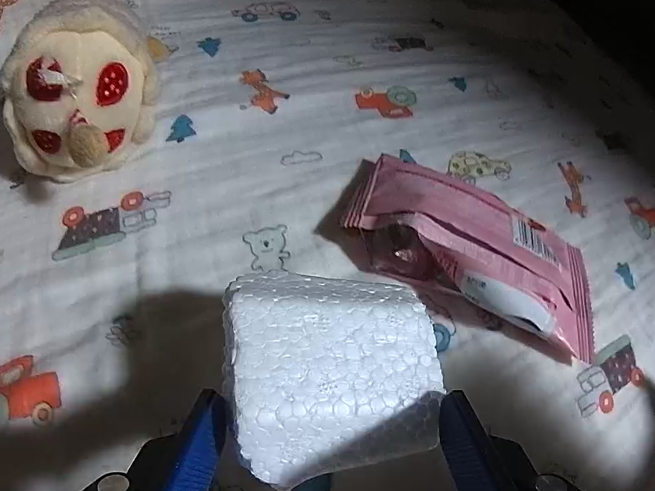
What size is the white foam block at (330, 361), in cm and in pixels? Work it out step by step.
Real size ≈ 5.5 cm
Edges: (315, 277), (349, 466)
Apparent size = sqrt((349 - 315)^2 + (466 - 277)^2) = 192 px
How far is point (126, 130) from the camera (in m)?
0.18
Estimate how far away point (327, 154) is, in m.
0.23
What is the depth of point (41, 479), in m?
0.12
